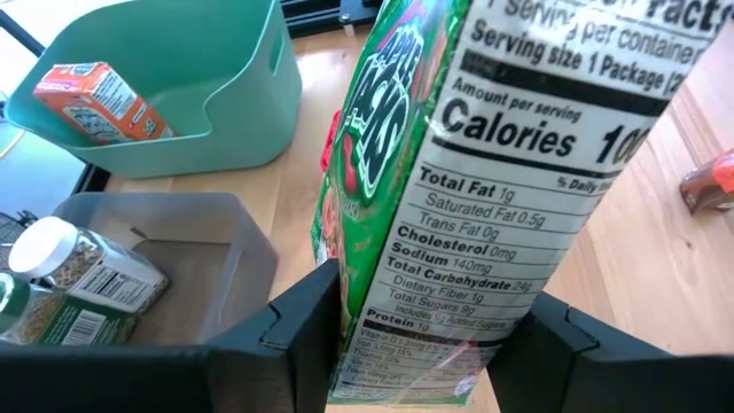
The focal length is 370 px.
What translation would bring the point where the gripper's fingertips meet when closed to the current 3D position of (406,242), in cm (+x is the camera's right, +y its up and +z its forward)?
(-0.4, 1.3, -4.4)

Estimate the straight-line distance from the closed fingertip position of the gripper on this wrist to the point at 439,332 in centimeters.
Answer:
3.4

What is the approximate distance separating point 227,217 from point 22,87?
0.279m

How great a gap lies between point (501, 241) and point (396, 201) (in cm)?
1.9

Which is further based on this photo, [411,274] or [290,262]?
[290,262]

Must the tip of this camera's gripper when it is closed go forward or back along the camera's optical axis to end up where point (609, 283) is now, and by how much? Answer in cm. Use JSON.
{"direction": "forward", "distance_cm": 16.5}

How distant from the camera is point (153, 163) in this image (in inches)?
15.62

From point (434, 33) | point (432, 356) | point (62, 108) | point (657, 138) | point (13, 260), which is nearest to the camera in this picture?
point (434, 33)

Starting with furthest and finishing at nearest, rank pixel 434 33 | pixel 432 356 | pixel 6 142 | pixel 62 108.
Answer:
pixel 6 142
pixel 62 108
pixel 432 356
pixel 434 33

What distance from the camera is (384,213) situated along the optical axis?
0.067 m

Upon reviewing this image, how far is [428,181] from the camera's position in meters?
0.059

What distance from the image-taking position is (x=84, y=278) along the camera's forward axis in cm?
28.8

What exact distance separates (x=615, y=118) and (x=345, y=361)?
7.0cm

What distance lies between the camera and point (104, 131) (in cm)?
38.9

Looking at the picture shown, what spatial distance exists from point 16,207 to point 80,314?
0.288 metres

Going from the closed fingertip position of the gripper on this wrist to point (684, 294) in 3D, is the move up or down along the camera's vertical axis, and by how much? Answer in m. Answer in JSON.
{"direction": "down", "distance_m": 0.040}

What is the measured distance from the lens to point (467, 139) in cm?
5.4

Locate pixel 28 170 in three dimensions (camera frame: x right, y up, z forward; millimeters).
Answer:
(-467, 54, 502)

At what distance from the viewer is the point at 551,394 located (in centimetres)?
6.4

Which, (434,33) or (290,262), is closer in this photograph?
(434,33)

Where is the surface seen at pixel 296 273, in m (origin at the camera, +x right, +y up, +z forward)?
(-0.067, -0.058, 0.338)

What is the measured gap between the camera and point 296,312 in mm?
72

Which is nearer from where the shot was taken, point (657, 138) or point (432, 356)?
point (432, 356)

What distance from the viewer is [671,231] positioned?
11.13 inches

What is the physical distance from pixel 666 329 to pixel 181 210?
1.280ft

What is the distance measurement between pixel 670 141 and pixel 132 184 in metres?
0.563

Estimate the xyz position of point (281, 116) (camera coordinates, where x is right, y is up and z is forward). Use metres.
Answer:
(-0.092, 0.097, 0.385)
